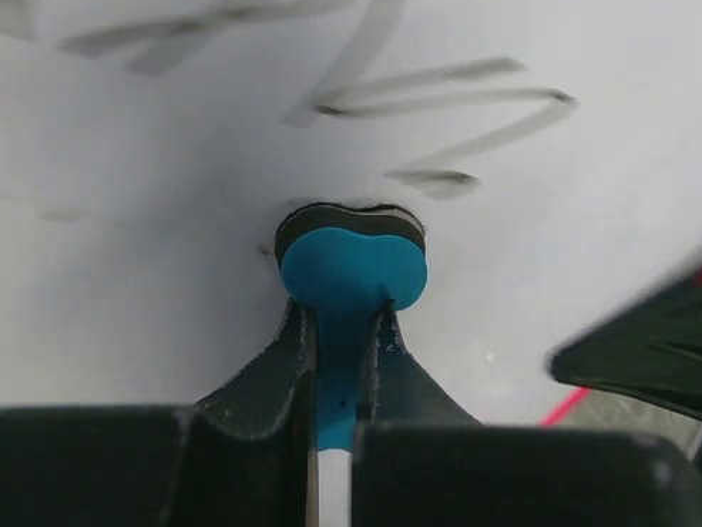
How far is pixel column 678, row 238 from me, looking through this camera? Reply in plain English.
Pixel column 678, row 238 sits about 171 mm away.

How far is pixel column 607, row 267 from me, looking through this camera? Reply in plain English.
Pixel column 607, row 267 sits about 171 mm away.

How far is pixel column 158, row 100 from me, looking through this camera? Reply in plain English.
Pixel column 158, row 100 sits about 115 mm away.

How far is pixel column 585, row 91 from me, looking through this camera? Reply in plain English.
Pixel column 585, row 91 sits about 133 mm away.

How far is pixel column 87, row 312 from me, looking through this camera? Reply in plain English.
Pixel column 87, row 312 sits about 144 mm away.

